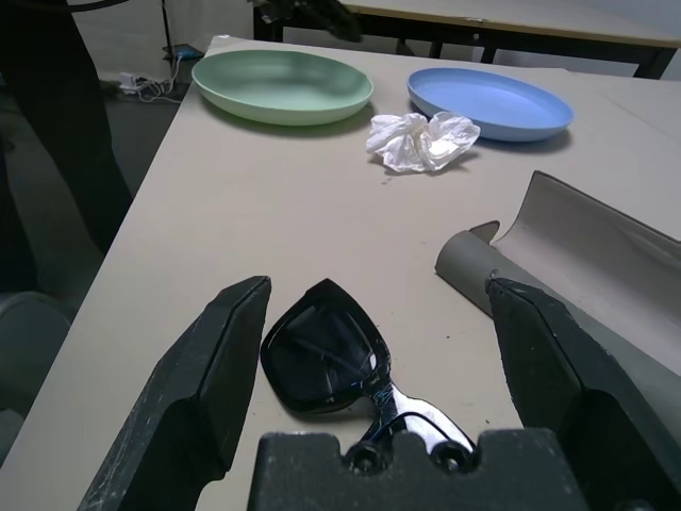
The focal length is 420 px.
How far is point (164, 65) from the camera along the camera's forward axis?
2.158 metres

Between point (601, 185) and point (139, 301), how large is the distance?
400 mm

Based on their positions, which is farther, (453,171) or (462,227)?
(453,171)

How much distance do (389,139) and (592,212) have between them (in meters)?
0.166

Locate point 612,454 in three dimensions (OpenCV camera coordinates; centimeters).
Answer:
(4.9, 3.6, 7.4)

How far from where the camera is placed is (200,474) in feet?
0.269

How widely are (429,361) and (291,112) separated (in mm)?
258

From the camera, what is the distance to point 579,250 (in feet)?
0.898

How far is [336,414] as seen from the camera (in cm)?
17.8

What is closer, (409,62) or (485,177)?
(485,177)

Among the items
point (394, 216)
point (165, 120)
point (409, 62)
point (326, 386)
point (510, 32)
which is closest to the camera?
point (326, 386)

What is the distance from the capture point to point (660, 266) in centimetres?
23.9

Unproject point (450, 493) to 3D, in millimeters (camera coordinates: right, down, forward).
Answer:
(15, 31, 54)

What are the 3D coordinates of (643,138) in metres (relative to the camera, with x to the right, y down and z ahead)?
(0.373, -0.140, 0.507)

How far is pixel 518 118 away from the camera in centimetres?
48.7

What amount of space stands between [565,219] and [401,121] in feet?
0.506

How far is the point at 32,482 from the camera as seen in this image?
0.139 meters

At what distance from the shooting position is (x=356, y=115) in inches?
17.08

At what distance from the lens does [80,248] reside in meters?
1.195

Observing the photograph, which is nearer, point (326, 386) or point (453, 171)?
point (326, 386)

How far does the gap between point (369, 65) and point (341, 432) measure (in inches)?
20.77

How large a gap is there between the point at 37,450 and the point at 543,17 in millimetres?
1459

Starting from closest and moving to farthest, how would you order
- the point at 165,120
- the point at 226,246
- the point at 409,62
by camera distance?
the point at 226,246 → the point at 409,62 → the point at 165,120
